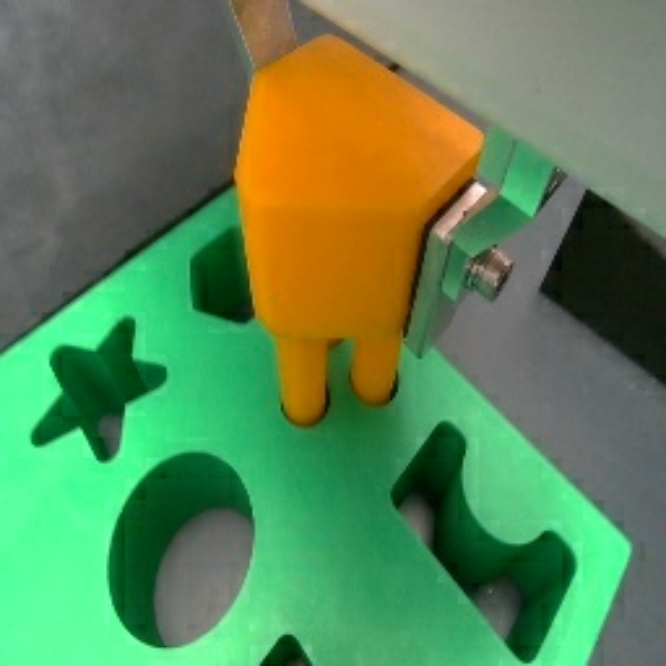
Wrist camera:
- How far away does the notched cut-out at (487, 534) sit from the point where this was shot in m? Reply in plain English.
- The estimated depth of the notched cut-out at (487, 534) from the camera is 0.153 m.
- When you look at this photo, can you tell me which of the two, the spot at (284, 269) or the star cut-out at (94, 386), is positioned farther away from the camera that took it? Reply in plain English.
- Out of the spot at (284, 269) and the star cut-out at (94, 386), the one further from the camera is the star cut-out at (94, 386).
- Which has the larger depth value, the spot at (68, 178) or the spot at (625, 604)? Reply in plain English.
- Between the spot at (68, 178) and the spot at (625, 604), the more distant from the lens is the spot at (68, 178).
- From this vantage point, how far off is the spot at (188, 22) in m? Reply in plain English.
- The distance between the lens and the spot at (188, 22) is 0.295 m.
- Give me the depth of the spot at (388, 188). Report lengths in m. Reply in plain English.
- The depth of the spot at (388, 188) is 0.101 m.
